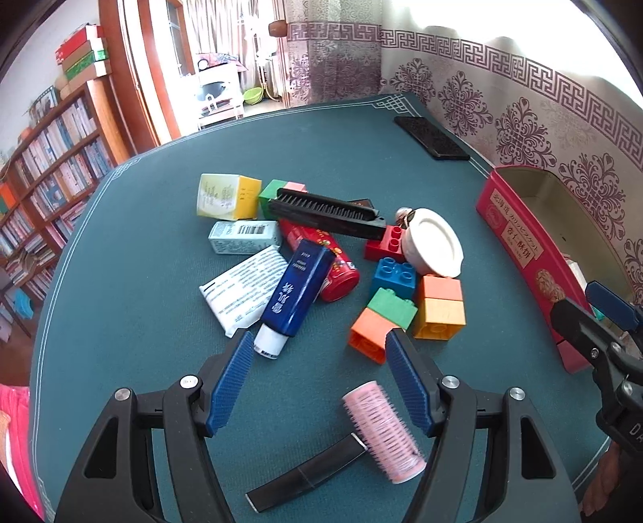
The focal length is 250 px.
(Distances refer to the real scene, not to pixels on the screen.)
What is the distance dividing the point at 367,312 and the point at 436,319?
0.048 metres

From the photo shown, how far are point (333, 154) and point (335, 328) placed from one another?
0.260 m

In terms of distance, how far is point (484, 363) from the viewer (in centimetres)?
15.6

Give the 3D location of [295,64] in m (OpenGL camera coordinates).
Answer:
(-0.048, 0.442, -0.398)

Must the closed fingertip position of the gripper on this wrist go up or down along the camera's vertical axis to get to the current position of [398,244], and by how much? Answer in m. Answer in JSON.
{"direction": "up", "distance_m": 0.056}

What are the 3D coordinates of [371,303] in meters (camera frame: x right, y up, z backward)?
(0.036, -0.023, -0.163)

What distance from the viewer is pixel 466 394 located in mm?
64

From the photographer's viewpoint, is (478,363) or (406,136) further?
(406,136)

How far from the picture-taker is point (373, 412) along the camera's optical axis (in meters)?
0.127

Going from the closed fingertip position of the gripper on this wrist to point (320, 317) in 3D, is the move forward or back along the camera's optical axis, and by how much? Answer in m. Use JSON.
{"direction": "forward", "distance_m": 0.062}

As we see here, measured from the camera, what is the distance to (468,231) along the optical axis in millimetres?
238

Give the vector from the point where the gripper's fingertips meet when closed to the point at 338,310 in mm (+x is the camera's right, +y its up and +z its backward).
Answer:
(16, 2, -65)

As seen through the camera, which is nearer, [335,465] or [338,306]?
[335,465]

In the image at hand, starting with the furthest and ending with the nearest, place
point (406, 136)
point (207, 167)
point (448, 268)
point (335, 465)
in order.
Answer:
point (406, 136) → point (207, 167) → point (448, 268) → point (335, 465)

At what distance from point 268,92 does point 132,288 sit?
445.9 centimetres

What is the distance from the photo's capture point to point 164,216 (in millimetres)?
283

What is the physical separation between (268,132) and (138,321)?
375mm

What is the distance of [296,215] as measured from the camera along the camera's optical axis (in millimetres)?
204

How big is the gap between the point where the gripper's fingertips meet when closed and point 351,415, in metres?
0.060

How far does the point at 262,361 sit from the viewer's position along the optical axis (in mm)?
173

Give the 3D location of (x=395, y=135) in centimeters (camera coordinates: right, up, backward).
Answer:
(13.6, 23.4, -37.3)

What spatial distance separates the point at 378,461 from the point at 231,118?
11.283 feet

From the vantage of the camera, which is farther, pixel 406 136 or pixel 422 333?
pixel 406 136

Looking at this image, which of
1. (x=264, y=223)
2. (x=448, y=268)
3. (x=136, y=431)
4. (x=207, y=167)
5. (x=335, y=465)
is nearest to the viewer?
(x=136, y=431)

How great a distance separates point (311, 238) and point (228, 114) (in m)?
3.185

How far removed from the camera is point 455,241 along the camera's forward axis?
0.204m

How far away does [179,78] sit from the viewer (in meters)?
1.739
